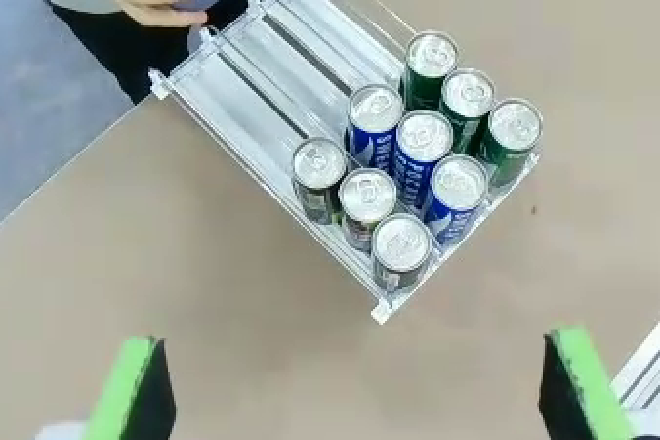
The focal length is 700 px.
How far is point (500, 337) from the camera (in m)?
0.695
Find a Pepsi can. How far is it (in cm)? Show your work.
Location: (457, 184)
Edges: (429, 189), (475, 211)
Size in the image = sqrt((475 - 429)^2 + (211 - 189)^2) = 51 px
Real size: about 4.5 cm
Distance = focal length * real size / size in the image = 700 * 4.5 / 51 = 61.8 cm
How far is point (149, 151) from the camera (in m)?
0.776
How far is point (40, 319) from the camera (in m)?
0.696
